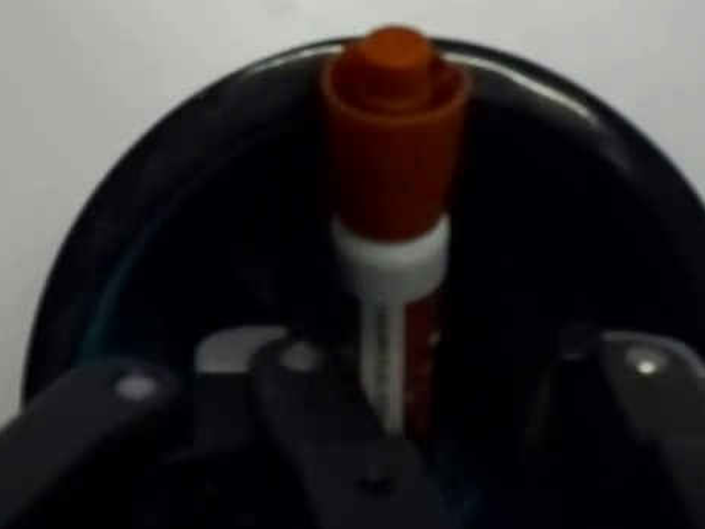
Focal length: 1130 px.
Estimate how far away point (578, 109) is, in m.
0.156
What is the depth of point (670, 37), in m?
0.254
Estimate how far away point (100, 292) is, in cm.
15.3
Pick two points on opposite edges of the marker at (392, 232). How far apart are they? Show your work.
Actual size ≈ 1.5 cm
Endpoints: (332, 226), (448, 239)
Apparent size = √((448 - 332)² + (239 - 226)²) = 117 px
